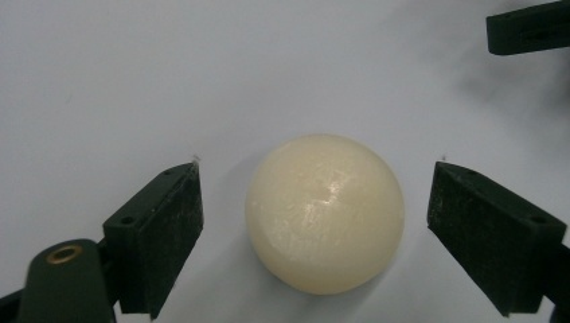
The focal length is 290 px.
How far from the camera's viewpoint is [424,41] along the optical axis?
0.221 metres

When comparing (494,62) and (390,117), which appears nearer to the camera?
(390,117)

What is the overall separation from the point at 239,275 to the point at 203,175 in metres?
0.056

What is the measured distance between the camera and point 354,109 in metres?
0.185

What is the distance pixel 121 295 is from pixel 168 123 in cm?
12.5

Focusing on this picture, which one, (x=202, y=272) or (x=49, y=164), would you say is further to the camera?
(x=49, y=164)

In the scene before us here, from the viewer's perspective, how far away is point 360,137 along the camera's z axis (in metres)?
0.175

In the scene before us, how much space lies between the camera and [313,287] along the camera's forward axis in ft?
0.356

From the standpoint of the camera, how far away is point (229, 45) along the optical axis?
212mm

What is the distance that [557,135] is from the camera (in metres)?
0.180

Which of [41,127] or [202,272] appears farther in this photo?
[41,127]

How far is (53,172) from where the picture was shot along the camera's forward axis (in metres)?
0.157

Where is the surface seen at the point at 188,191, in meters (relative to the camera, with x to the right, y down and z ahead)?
(-0.029, 0.009, 0.089)

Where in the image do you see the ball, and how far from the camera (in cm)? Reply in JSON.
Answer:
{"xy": [326, 214], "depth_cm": 10.9}

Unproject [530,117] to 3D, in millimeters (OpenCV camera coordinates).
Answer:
(158, -28, 186)

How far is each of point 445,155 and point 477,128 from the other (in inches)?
1.29

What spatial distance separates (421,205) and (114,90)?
19.8cm

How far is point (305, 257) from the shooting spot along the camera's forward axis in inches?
4.18
